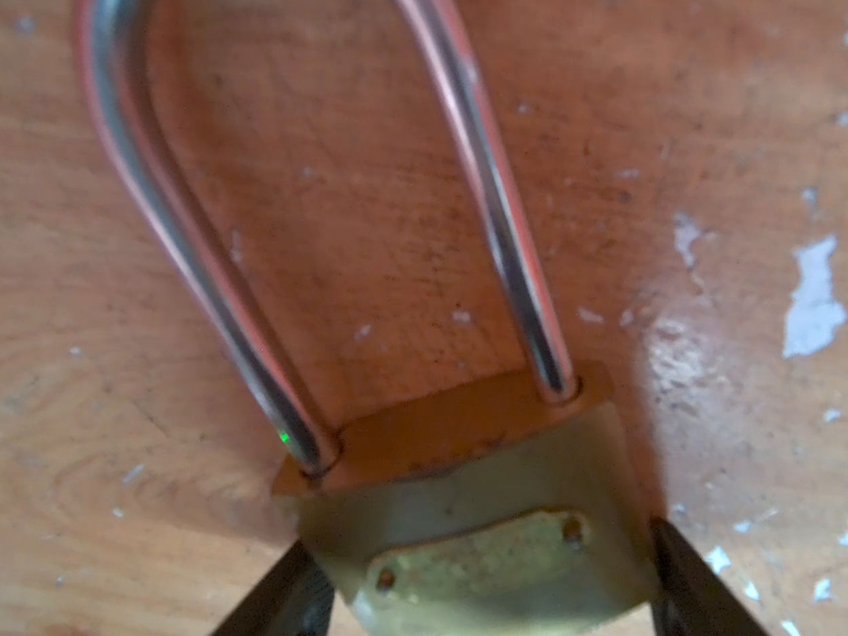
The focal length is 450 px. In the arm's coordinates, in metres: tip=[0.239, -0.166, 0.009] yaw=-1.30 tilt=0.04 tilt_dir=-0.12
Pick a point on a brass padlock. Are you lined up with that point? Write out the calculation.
Brass padlock: at (465, 506)
Spot straight below the gripper: (483, 539)
Offset right in the picture ≈ -0.003 m
Offset up in the picture ≈ 0.028 m
Picture right, in the arm's axes = (cos(yaw), sin(yaw)) = (cos(-1.30), sin(-1.30)) = (0.267, -0.964)
Picture up, in the arm's axes = (-sin(yaw), cos(yaw)) = (0.964, 0.267)
Move = offset right · picture right + offset up · picture up = -0.003 · (0.267, -0.964) + 0.028 · (0.964, 0.267) = (0.026, 0.010) m
Goal = tip + move = (0.239, -0.166) + (0.026, 0.010) = (0.265, -0.156) m
Distance to move = √(0.026² + 0.010²) = 0.028 m
Lined up (within 0.02 m)? 0.028 ≥ 0.02, so no
